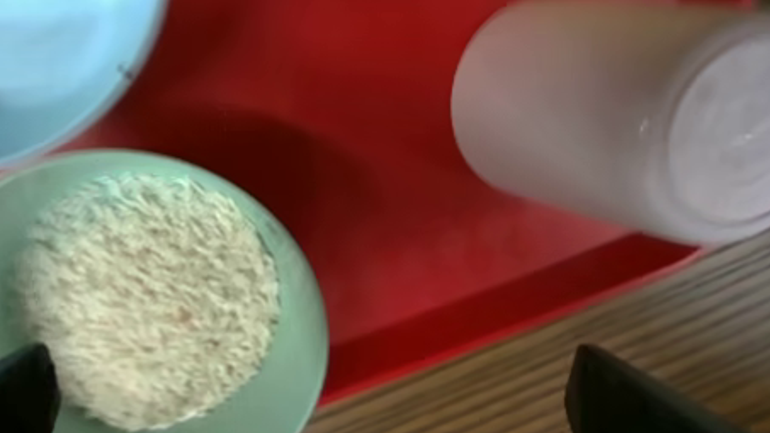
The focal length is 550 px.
Query: To slide the white cup toward the centre of the photo, which side of it should you push on, right or left?
Result: right
Query: Suppose you trimmed away the right half of the picture. Would most of the white cup remain?
Result: no
